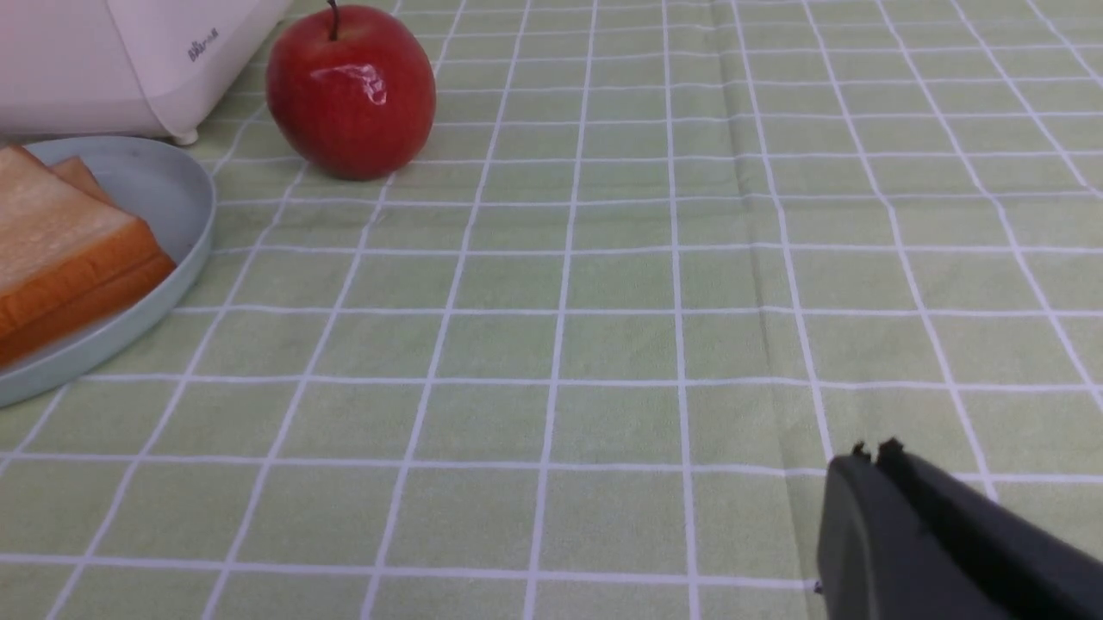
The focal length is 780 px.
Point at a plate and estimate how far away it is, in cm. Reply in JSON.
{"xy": [155, 182], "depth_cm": 40.6}
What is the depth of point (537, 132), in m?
0.434
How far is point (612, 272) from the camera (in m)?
0.341
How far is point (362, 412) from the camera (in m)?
0.291
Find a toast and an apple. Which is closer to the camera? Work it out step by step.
Toast: pixel (74, 242), depth ≈ 31.5 cm
Apple: pixel (350, 83), depth ≈ 35.8 cm
Compare the depths: 31.5 < 35.8
Closer to the camera: toast
